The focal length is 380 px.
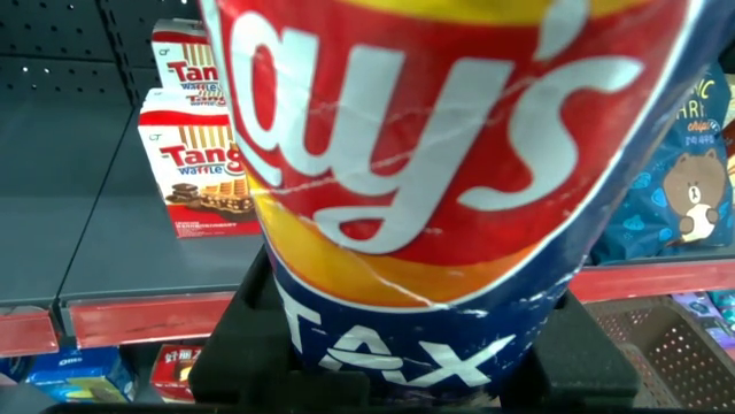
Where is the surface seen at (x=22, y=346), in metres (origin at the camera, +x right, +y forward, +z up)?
(-0.273, 0.305, -0.113)

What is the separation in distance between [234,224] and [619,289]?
1.336 feet

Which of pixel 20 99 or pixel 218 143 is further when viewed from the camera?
pixel 20 99

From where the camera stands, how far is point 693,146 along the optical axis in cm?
38.8

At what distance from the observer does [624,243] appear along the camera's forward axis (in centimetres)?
38.2

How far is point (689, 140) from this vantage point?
0.387m

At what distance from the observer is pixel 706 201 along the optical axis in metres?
0.386

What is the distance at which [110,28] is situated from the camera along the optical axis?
0.402 m

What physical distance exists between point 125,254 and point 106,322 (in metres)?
0.058

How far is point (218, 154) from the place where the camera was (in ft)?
0.945

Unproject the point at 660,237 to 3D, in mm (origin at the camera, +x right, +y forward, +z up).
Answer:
(296, 377, -31)

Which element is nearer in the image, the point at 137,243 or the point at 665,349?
the point at 137,243

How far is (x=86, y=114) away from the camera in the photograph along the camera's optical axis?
44.4 cm

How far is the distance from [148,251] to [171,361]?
286 mm

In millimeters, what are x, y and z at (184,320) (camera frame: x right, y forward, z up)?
(-152, 321, -97)

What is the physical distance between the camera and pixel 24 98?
439 millimetres

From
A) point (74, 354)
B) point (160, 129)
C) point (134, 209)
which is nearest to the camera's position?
point (160, 129)

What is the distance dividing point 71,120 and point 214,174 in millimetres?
262

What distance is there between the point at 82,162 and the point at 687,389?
0.736 metres

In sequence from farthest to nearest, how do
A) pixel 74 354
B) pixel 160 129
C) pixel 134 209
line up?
pixel 74 354
pixel 134 209
pixel 160 129

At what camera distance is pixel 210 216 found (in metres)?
0.337

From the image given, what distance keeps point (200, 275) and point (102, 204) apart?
0.131 meters

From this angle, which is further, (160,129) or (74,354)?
(74,354)
